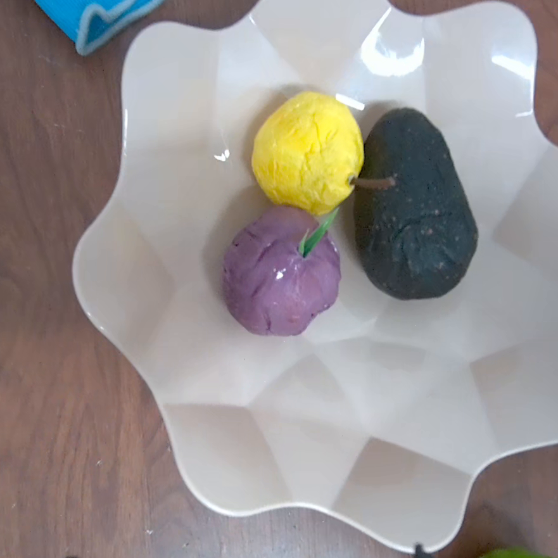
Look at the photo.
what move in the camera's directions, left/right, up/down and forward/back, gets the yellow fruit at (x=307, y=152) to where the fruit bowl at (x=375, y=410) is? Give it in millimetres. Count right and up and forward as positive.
(+38, -118, +20)
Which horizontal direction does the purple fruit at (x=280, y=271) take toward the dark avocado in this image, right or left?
right
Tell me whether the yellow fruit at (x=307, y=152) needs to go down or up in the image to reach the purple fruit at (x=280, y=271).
down
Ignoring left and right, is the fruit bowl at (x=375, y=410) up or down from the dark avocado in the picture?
down
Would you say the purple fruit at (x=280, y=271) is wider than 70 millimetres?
No.
